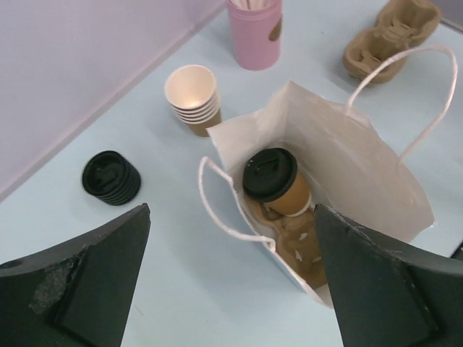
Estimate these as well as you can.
Width across the round black plastic lid at x=270, y=171, please.
(A) 47 millimeters
(B) 279 millimeters
(C) 85 millimeters
(D) 154 millimeters

C

Okay, the pink cup versus the round black plastic lid at x=270, y=171: which one's closer to the camera?
(A) the round black plastic lid
(B) the pink cup

A

